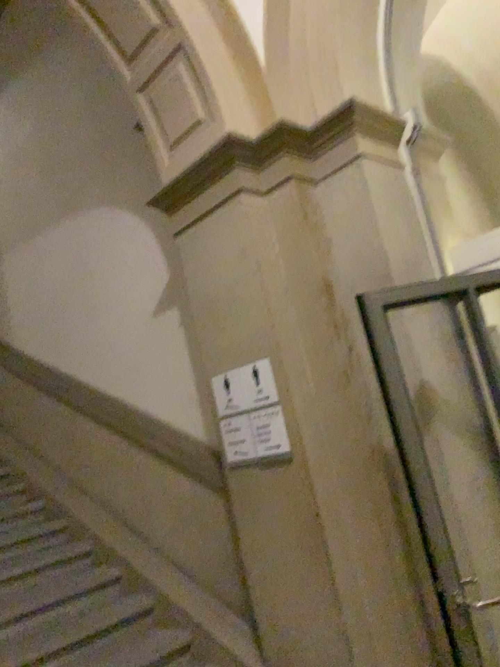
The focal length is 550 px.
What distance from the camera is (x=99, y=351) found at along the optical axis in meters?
4.23

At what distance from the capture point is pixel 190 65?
2676 millimetres

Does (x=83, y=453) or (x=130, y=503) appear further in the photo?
(x=83, y=453)

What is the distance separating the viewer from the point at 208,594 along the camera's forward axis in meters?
3.05

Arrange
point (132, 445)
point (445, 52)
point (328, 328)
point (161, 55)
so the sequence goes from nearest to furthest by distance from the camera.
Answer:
point (328, 328)
point (161, 55)
point (132, 445)
point (445, 52)

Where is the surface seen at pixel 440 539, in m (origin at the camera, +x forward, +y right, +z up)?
(1.90, 0.65, -0.73)

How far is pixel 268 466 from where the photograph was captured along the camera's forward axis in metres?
2.52

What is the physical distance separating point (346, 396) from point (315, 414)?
16cm

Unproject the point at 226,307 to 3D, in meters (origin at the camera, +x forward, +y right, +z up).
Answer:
(2.68, -0.11, 0.09)

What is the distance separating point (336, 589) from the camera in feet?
7.59

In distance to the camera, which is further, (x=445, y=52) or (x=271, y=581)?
(x=445, y=52)

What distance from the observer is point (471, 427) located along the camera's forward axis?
7.78ft

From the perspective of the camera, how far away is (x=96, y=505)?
3.91 meters

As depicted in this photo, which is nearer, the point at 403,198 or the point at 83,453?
the point at 403,198

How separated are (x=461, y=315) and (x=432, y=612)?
1264 millimetres

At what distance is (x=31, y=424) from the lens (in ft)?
15.9

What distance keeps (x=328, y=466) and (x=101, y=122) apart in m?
3.04

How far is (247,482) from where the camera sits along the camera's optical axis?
2648 mm

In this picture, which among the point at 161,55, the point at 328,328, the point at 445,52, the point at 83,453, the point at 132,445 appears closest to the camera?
the point at 328,328

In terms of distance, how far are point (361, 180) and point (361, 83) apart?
47 cm

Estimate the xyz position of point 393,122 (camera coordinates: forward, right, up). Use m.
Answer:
(2.61, 0.68, 0.96)

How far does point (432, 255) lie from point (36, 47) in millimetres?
3946

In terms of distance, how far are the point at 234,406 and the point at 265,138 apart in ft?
4.18
